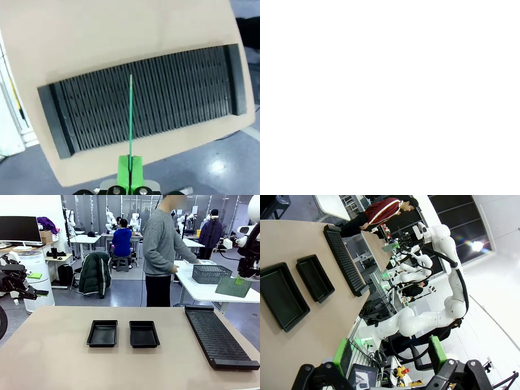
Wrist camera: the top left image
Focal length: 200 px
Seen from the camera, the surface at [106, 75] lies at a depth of 44.0 centimeters.
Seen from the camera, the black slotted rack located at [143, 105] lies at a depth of 45.7 centimeters.
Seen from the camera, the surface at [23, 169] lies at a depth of 142.2 centimeters.
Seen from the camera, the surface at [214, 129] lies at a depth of 50.0 centimeters.
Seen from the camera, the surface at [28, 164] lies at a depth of 141.8 centimeters.
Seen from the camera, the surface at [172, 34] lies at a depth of 45.8 centimeters.
